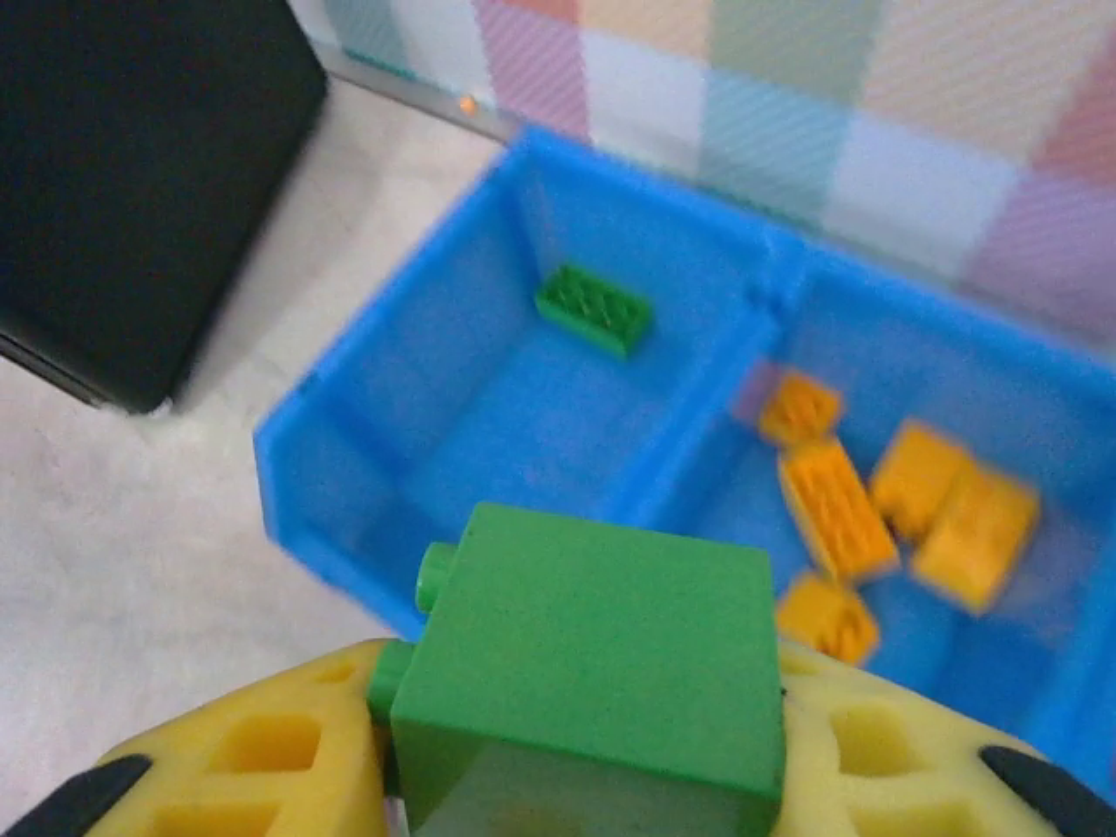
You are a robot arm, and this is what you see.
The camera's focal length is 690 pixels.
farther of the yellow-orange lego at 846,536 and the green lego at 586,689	the yellow-orange lego
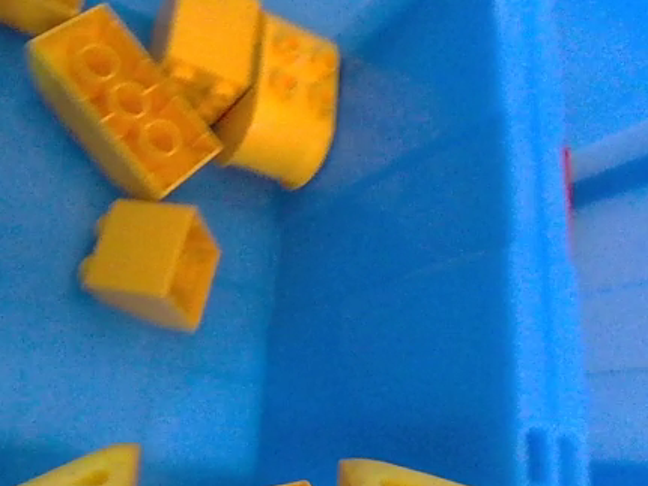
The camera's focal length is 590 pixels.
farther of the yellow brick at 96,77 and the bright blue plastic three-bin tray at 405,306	the yellow brick
